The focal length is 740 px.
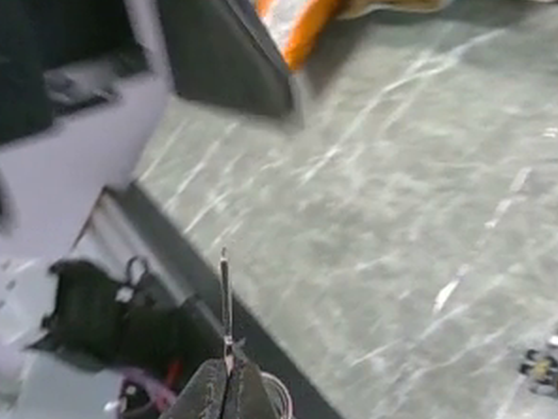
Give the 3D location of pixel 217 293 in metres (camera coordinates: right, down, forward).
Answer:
(-0.058, 0.079, 0.693)

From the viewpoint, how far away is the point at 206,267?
72.0 centimetres

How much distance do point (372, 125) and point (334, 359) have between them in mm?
190

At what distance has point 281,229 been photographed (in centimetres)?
64.9

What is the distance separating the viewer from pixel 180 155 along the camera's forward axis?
832 millimetres

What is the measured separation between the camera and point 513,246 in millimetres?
467

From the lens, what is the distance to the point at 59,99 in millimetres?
228

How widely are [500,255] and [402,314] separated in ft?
0.27

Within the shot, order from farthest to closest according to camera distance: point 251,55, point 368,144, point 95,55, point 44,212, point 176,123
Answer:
point 44,212 → point 176,123 → point 368,144 → point 95,55 → point 251,55

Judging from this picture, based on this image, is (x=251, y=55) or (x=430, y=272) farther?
(x=430, y=272)

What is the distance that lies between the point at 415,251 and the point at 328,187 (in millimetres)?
120

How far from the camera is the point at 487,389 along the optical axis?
0.45 m

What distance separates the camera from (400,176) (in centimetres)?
56.3

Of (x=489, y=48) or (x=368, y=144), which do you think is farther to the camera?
(x=368, y=144)

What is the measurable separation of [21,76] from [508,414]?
33.8cm

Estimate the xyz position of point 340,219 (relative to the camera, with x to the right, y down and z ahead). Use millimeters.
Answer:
(49, 9, 597)

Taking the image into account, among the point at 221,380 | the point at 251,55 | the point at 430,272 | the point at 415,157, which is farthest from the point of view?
the point at 415,157

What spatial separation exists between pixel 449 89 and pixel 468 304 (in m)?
0.17

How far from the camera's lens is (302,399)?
1.854 feet

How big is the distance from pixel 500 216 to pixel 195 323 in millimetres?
328

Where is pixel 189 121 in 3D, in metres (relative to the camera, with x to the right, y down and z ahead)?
(-0.100, -0.097, 0.841)

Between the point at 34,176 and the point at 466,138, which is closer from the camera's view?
the point at 466,138

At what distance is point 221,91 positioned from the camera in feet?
0.67
